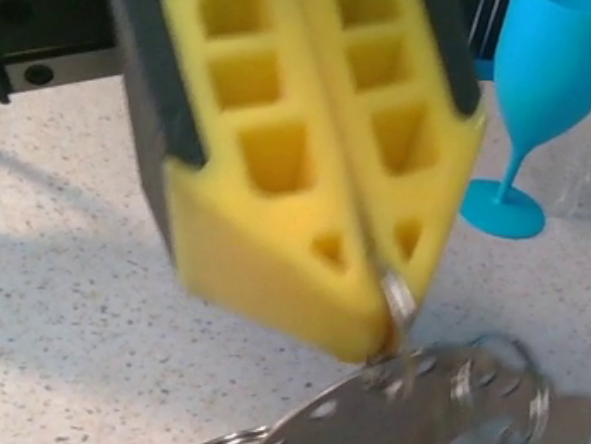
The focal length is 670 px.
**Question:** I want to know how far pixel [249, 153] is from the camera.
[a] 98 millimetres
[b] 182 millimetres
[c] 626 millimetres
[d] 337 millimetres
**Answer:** a

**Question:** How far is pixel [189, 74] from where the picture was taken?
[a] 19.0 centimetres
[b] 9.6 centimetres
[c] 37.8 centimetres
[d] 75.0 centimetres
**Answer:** b

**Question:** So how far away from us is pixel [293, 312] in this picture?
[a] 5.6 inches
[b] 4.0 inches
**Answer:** b

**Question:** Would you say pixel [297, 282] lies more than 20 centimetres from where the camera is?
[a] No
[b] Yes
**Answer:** a

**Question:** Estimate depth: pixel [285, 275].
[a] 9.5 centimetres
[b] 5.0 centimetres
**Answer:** a

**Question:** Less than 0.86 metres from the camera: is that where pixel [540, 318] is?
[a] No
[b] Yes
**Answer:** b

